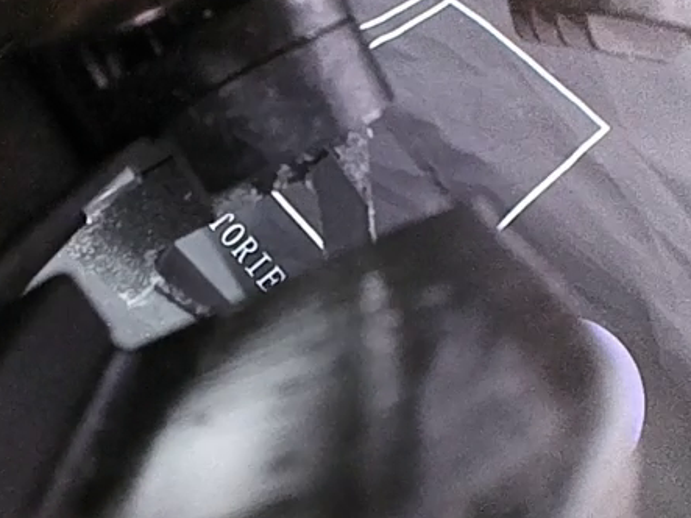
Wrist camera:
distance camera to the spot at pixel (x=187, y=248):
14 centimeters
the spot at pixel (x=262, y=278) camera range:
14 centimeters
the spot at pixel (x=512, y=83) distance from the spot at pixel (x=262, y=278):
10 centimeters
